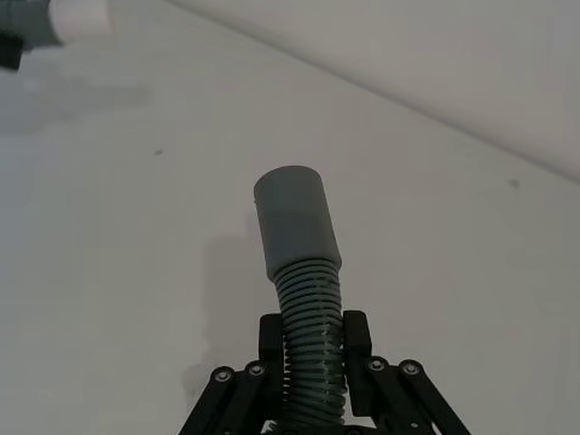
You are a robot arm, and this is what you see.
The distance from the camera to the surface at <570, 135> is 14.4 inches.
The cuffs at <293, 210> has a depth from the camera of 6.6 inches.
The surface at <288, 158> has a depth from the camera of 13.2 inches.
In this image, the depth of the surface at <512, 198> is roughly 13.4 inches.
From the camera's viewpoint, the farther of the surface at <237, 341> and the surface at <382, 18> is the surface at <382, 18>.
The surface at <576, 40> lies at roughly 12.4 inches from the camera.
From the lens, the surface at <278, 248> is about 6.6 inches away.
The distance of the surface at <278, 248> from the cuffs at <293, 210> is about 0.6 inches.
